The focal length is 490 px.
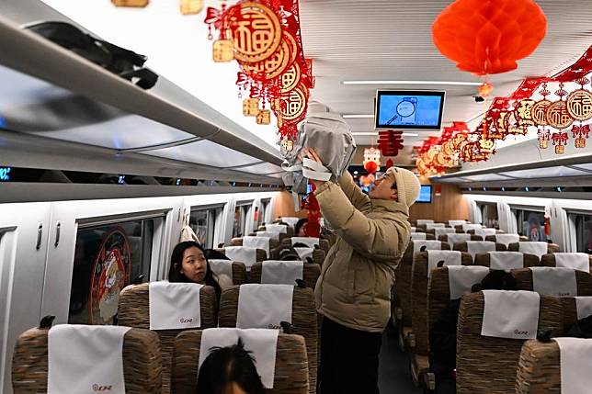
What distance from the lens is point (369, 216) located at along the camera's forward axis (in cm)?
309

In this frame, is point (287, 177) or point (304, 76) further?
point (304, 76)

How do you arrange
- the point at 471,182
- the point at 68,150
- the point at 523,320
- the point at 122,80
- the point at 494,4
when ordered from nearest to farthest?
the point at 122,80, the point at 494,4, the point at 68,150, the point at 523,320, the point at 471,182

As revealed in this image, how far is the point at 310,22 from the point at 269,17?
8.30 feet

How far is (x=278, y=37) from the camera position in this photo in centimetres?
248

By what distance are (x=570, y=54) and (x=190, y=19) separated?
4301mm

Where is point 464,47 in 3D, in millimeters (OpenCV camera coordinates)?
(774, -687, 2230)

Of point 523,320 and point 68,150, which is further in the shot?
point 523,320

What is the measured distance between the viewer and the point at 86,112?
1941 millimetres

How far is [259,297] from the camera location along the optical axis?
3227mm

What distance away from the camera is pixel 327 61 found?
606 centimetres

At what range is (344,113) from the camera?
985 cm

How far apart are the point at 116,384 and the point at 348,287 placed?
4.76 ft

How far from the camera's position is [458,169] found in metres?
16.9

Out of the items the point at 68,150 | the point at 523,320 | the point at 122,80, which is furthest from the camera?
the point at 523,320

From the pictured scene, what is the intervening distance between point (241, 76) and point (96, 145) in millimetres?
1244

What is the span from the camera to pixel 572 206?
29.9ft

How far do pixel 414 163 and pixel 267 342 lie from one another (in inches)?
627

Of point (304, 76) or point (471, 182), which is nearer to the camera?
point (304, 76)

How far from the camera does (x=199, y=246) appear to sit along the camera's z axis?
4719 millimetres

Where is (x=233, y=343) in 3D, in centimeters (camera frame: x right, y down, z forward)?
(-29, 68, 223)

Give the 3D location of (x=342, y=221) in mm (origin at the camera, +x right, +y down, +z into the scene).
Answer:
(252, 135, 2639)

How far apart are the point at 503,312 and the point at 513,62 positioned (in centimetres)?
176
